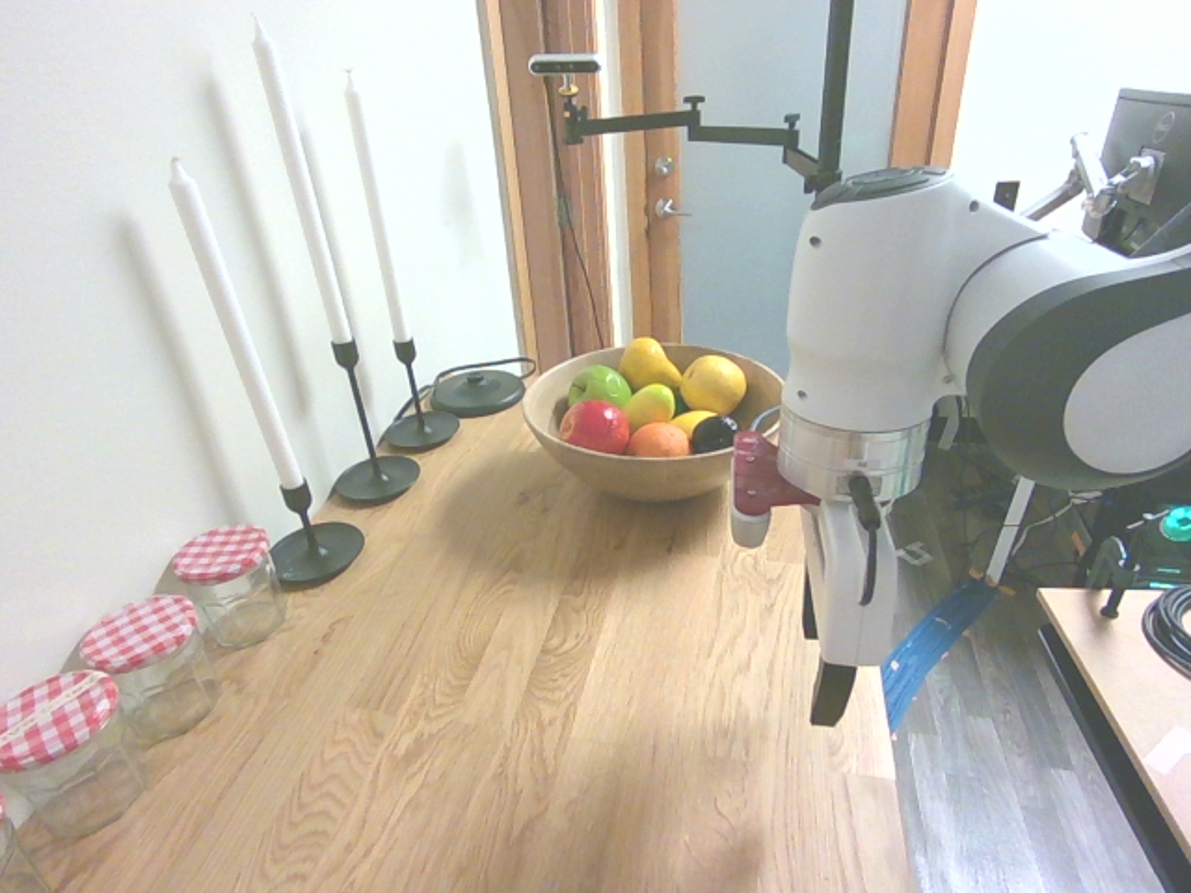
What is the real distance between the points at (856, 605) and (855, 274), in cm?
17.4
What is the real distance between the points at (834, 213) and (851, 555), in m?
0.179
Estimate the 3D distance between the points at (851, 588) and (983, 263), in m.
0.185
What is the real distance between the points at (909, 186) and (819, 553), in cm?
21.1
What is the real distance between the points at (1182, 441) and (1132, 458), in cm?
1.9
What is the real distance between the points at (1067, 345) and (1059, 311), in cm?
1.5
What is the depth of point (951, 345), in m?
0.391
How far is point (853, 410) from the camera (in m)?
0.404
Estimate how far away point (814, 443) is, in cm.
42.2
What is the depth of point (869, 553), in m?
0.374
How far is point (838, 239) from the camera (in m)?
0.373
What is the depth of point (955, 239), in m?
0.373
